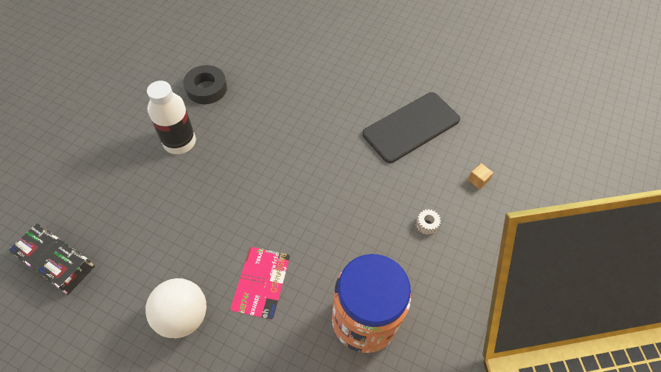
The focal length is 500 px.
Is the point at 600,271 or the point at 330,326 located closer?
the point at 600,271

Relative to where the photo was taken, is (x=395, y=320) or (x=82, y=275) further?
(x=82, y=275)

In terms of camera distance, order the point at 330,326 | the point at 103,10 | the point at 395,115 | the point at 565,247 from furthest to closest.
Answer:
the point at 103,10
the point at 395,115
the point at 330,326
the point at 565,247

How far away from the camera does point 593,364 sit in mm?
572

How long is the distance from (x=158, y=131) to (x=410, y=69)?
1.342 feet

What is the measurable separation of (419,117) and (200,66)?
1.153 ft

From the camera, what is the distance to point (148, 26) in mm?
853

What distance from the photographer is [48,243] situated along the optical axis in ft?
2.021

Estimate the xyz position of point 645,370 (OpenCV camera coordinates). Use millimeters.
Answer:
(361, 211, 570)

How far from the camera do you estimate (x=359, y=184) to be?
2.303ft

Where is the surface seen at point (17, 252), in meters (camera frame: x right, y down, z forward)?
(-0.383, 0.081, 0.609)

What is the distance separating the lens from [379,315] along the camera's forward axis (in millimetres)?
488

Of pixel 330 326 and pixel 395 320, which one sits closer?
pixel 395 320

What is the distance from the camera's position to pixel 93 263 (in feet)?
2.072

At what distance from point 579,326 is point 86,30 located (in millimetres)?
862

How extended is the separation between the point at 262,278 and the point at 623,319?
0.430m

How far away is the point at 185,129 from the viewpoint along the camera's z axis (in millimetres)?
689

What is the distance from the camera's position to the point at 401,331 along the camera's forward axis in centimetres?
59.8

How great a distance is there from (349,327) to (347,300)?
0.038 meters

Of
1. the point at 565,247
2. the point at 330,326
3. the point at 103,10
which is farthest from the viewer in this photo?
the point at 103,10

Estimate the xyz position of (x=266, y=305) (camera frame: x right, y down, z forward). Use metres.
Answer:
(-0.078, 0.146, 0.609)

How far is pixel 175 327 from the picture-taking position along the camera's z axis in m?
0.542

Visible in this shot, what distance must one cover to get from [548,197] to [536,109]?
0.524 feet
